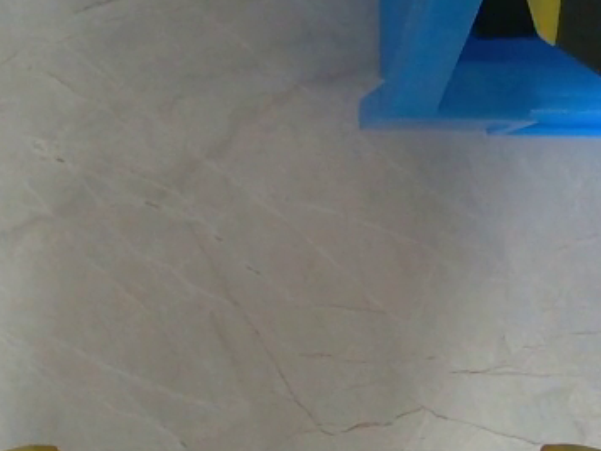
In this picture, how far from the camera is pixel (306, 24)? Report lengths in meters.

0.220 meters.

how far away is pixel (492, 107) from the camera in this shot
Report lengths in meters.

0.172 meters.

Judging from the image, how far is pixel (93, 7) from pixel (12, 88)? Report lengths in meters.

0.036 meters.

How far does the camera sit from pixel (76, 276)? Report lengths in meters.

0.211 meters.

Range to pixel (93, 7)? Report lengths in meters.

0.210 meters.

